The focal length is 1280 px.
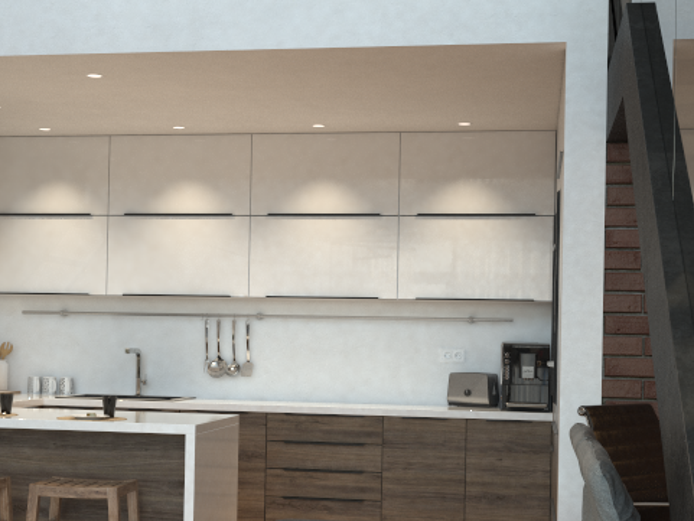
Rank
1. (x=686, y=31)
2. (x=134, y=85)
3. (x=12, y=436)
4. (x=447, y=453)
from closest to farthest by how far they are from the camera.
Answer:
(x=686, y=31), (x=12, y=436), (x=134, y=85), (x=447, y=453)

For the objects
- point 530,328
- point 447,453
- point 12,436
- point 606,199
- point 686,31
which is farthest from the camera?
point 530,328

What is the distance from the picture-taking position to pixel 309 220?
24.1ft

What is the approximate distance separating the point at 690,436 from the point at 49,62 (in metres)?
4.03

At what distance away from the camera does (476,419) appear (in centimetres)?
687

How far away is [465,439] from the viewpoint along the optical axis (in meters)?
6.87

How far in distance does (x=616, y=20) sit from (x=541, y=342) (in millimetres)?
2088

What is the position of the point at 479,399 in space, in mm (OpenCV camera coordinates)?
(748, 783, 7235)

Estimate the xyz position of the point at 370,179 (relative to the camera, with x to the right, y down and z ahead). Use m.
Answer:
(0.13, -0.46, 7.31)

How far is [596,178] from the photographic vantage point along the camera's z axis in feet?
16.6

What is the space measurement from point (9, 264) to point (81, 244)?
1.54ft

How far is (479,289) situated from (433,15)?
232cm

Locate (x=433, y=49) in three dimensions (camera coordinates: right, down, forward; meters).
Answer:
(0.35, -0.85, 5.28)

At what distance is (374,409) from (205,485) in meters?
1.71

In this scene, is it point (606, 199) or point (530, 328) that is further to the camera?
point (530, 328)

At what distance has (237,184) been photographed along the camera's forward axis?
292 inches

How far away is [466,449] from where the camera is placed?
6869mm

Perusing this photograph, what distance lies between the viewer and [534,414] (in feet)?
22.4

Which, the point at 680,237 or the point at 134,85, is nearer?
the point at 680,237

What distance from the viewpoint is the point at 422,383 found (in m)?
7.51

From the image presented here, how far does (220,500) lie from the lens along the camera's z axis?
5.66 meters

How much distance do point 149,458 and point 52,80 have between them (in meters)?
1.84
